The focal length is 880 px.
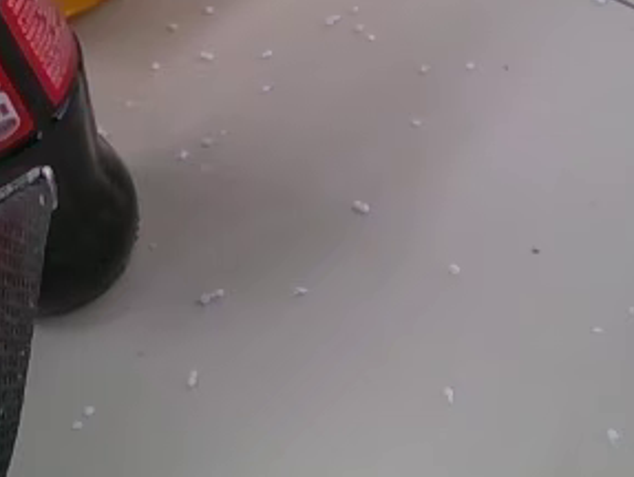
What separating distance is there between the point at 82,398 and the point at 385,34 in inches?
6.32

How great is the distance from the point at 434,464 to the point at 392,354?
0.101 ft

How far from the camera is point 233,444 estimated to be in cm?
23.0

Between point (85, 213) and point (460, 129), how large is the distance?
12.5 centimetres

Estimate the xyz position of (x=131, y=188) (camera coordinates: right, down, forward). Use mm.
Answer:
(-55, -15, 253)

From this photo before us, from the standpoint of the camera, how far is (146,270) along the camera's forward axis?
0.257 metres

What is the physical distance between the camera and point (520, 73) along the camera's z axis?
0.966 ft

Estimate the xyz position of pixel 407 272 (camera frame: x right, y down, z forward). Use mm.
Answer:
(25, 9, 256)

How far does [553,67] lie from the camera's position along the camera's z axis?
0.295 meters

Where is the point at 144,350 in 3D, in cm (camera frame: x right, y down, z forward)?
(-4.8, 3.1, 24.4)

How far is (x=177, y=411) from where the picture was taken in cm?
23.5

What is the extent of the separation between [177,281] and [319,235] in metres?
0.044

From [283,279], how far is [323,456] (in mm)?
52

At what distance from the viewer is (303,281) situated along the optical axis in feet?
0.837

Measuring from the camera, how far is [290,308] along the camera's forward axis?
0.250m

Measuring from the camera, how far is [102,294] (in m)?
0.252

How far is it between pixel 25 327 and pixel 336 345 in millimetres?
160

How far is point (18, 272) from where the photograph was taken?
0.289ft
